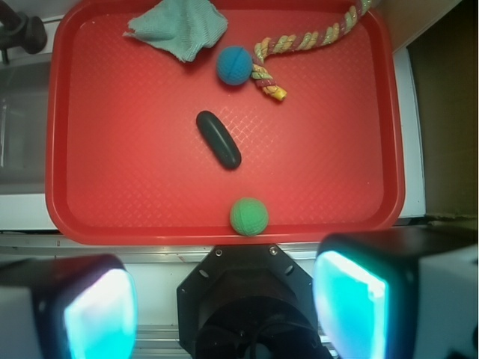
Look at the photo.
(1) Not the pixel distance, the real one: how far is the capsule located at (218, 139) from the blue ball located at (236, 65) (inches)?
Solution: 3.1 in
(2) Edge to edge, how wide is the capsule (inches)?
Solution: 1.0 in
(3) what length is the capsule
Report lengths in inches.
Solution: 2.8 in
